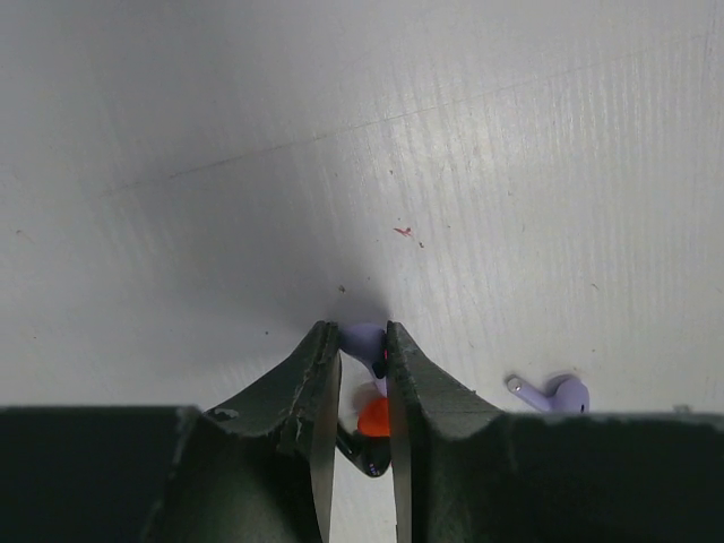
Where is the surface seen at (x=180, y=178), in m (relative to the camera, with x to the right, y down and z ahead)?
(-0.052, -0.028, 0.126)

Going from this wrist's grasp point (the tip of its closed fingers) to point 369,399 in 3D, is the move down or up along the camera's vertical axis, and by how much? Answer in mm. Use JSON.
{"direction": "down", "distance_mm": 27}

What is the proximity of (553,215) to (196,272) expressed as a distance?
0.116 metres

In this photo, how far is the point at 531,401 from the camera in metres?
0.170

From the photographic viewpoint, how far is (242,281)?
5.52 inches

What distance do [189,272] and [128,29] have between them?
6.7cm

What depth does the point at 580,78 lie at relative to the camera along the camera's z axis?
129 millimetres

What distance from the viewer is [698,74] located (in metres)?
0.133

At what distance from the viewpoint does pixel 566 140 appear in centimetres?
13.6

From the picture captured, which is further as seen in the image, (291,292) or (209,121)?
(291,292)

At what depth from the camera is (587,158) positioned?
0.139 m

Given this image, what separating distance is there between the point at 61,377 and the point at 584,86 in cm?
18.9

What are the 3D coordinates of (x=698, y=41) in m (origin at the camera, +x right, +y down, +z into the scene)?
(0.099, -0.069, 0.129)

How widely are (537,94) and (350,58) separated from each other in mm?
56

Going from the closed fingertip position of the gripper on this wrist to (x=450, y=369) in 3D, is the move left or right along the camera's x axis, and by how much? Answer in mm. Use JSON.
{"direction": "right", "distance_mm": 32}

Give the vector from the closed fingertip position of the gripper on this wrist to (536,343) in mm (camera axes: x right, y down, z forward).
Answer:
(64, 7, 13)

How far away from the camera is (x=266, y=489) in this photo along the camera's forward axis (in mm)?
55

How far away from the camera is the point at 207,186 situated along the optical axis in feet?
0.421

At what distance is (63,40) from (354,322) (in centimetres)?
11.2

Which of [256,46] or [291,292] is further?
[291,292]

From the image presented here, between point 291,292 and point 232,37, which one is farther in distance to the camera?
point 291,292

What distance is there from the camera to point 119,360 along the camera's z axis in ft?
0.477

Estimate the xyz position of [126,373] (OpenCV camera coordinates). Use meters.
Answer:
(-0.079, 0.033, 0.148)

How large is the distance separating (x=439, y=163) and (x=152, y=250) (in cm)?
9.1

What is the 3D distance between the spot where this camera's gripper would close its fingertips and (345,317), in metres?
0.007
